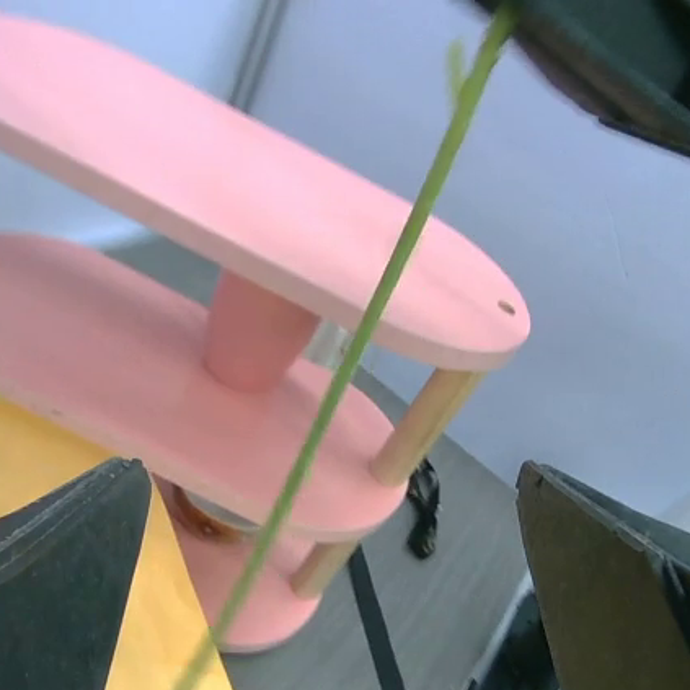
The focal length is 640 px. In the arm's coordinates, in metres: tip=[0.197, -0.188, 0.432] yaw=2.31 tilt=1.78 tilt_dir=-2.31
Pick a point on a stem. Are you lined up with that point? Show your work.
Stem: at (501, 25)
Spot straight below the gripper: below the picture
Gap right in the picture ≈ 0.010 m
Gap up in the picture ≈ 0.083 m
Picture right, in the arm's axes = (cos(yaw), sin(yaw)) = (cos(2.31), sin(2.31)) = (-0.674, 0.739)
Picture up, in the arm's axes = (-sin(yaw), cos(yaw)) = (-0.739, -0.674)
Move = gap right × picture right + gap up × picture up = 0.010 × (-0.674, 0.739) + 0.083 × (-0.739, -0.674) = (-0.068, -0.049) m
Target = tip + move = (0.197, -0.188) + (-0.068, -0.049) = (0.129, -0.237) m
Distance to move = √((-0.068)² + (-0.049)²) = 0.084 m
Lined up (within 0.02 m)? 0.084 ≥ 0.02, so no
